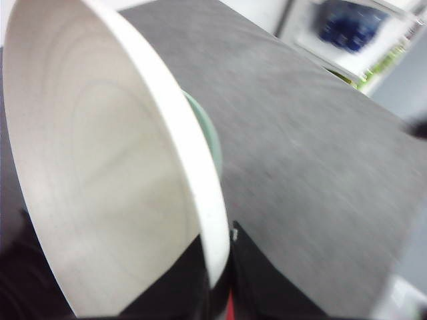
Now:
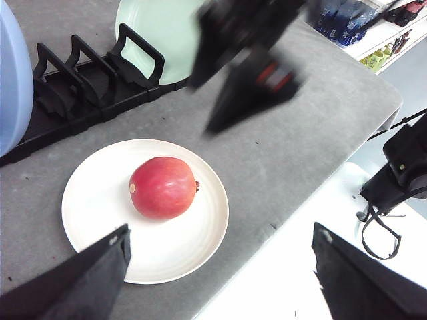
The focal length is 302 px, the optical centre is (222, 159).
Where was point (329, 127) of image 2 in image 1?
[369, 234]
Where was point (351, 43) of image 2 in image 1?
[363, 49]
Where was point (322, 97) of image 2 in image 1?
[353, 183]
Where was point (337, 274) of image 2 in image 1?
on the gripper
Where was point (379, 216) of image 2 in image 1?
out of view
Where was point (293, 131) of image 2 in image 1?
[325, 254]
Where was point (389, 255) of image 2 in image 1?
out of view
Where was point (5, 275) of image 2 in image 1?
out of view
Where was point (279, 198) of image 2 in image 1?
out of view
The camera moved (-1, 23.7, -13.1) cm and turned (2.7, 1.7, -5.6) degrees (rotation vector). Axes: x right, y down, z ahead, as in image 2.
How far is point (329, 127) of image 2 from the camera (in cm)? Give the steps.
Match in image 1: (369, 234)
Lens distortion: small
Corrected for the turn = (369, 234) rotated by (-2.7, -1.7, 5.6) degrees = (351, 262)
Shift in y = 262 - 127 = 135 px
Pixels from centre = 262 - 159 = 103 px
Depth = (focal length * move down - pixels from centre * move ahead) / shift = (302 * 23.7 - 103 * (-13.1)) / 135 = (7157.4 - (-1349.3)) / 135 = 8506.7 / 135 = 63.0 cm
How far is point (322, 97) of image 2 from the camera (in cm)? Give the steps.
Match in image 1: (353, 183)
Lens distortion: small
Corrected for the turn = (353, 183) rotated by (-2.7, -1.7, 5.6) degrees = (340, 209)
Shift in y = 209 - 97 = 112 px
Pixels from centre = 209 - 159 = 50 px
Depth = (focal length * move down - pixels from centre * move ahead) / shift = (302 * 23.7 - 50 * (-13.1)) / 112 = (7157.4 - (-655)) / 112 = 7812.4 / 112 = 69.8 cm
